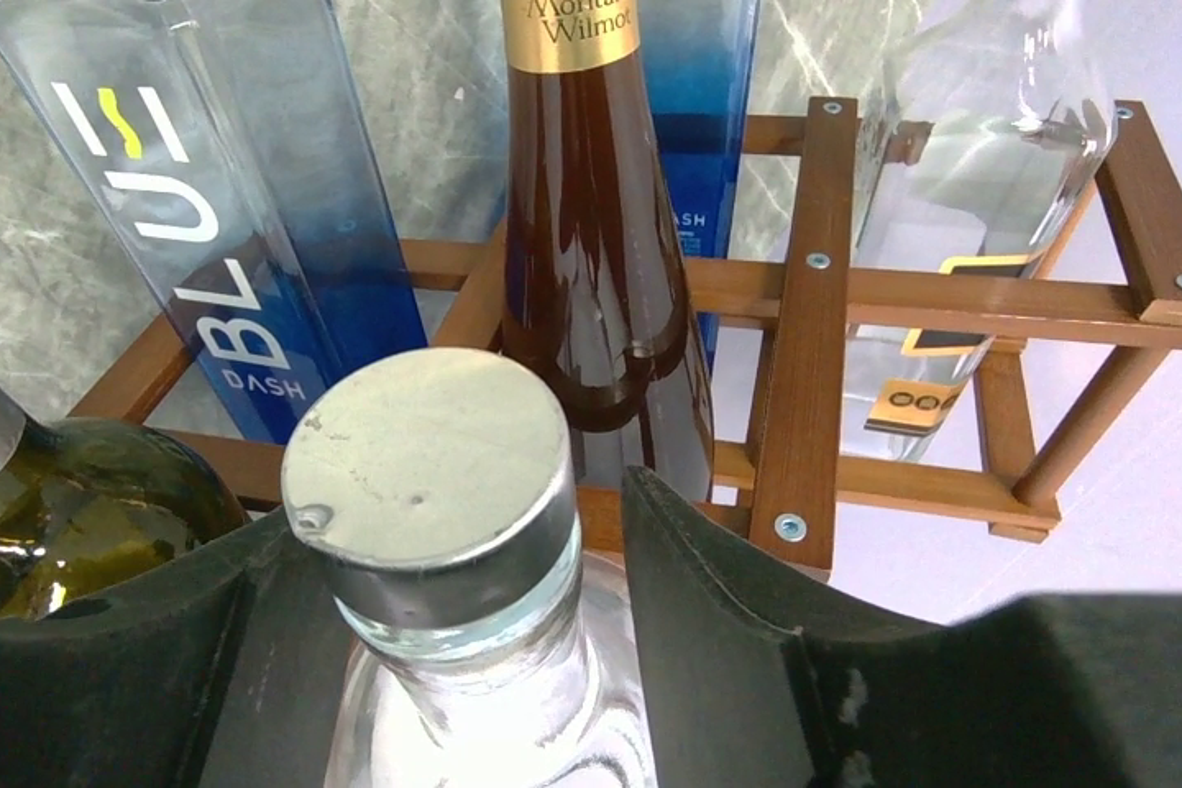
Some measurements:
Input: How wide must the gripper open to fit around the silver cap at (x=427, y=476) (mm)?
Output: I'd say 32 mm.
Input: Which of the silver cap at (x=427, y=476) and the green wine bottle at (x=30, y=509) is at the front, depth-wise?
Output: That would be the silver cap.
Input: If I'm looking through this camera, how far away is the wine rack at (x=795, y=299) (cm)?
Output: I'd say 22.5 cm.
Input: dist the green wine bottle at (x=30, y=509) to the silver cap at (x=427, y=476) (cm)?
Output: approx 10.6 cm
